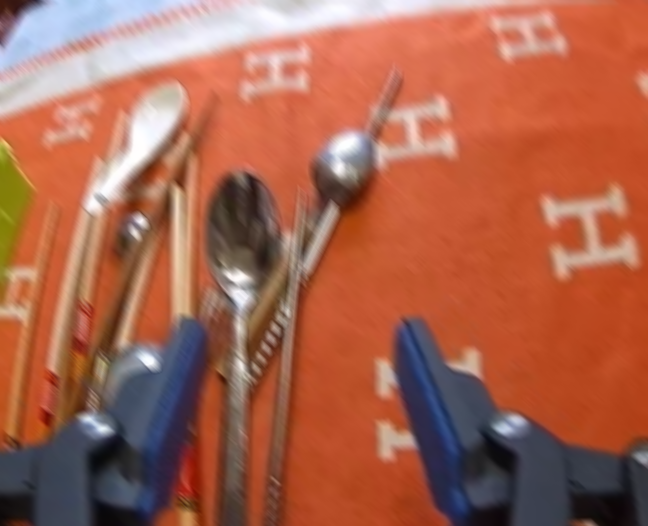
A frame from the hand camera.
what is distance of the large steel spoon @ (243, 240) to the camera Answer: 24.3 cm
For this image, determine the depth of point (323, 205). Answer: 25.6 cm
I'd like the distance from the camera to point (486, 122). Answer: 26.3 cm
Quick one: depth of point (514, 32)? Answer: 28.8 cm
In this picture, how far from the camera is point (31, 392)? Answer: 25.2 cm
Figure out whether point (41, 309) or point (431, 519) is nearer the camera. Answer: point (431, 519)
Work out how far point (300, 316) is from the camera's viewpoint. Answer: 23.8 cm
